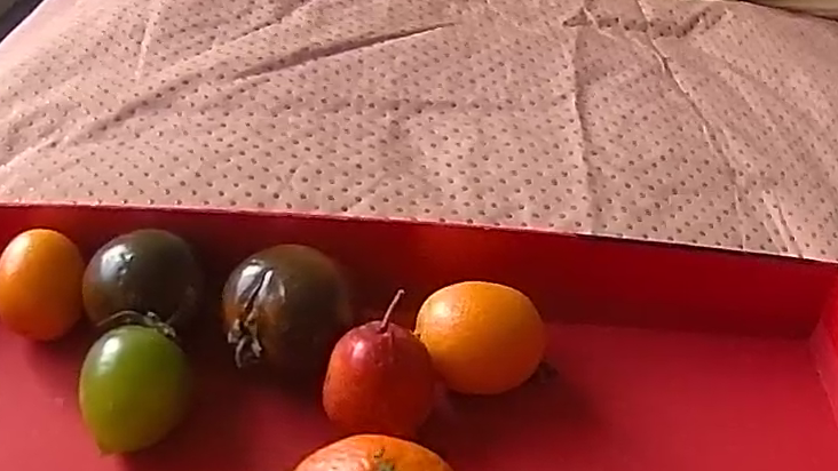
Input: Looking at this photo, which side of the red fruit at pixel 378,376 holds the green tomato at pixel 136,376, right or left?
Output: left
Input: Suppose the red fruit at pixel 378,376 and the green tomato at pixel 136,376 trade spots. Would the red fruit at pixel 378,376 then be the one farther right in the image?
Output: no
